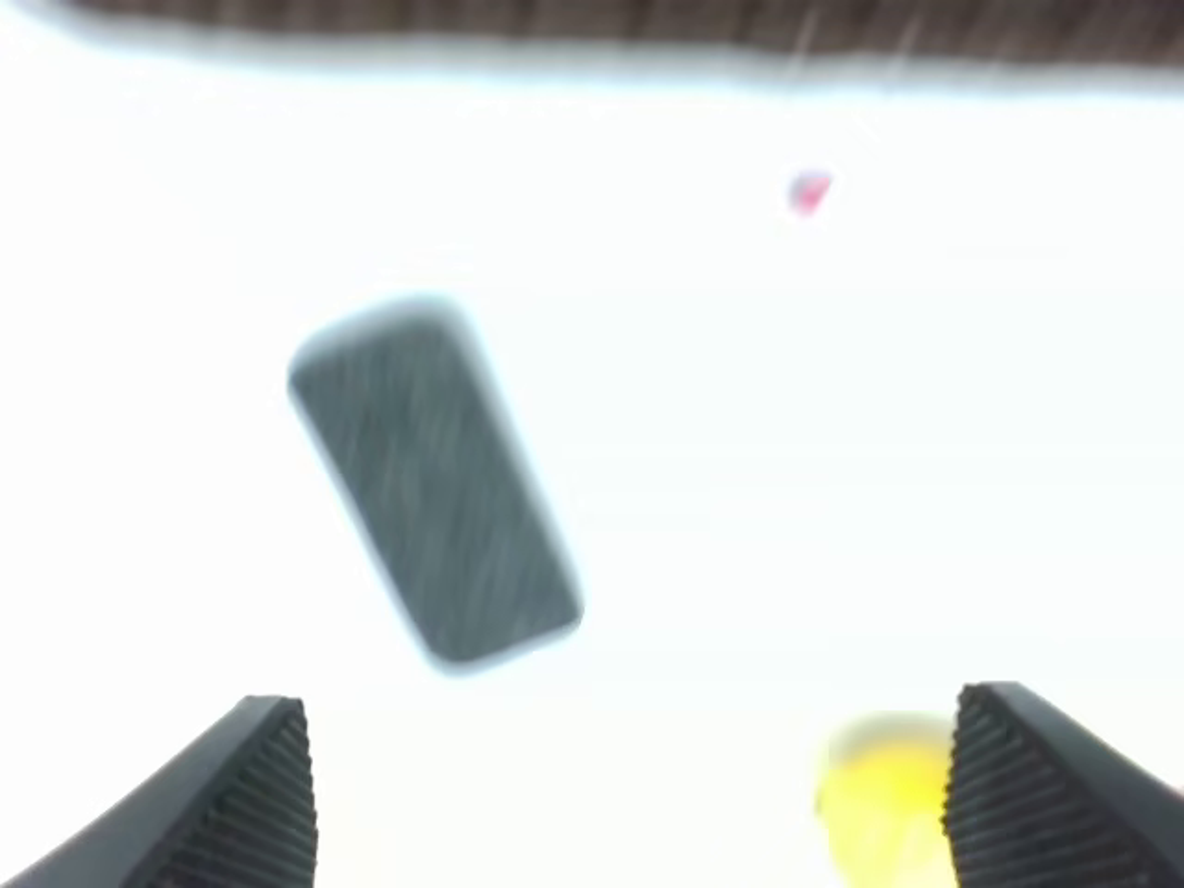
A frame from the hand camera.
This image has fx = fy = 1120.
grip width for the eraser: 0.046 metres
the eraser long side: 0.103 metres
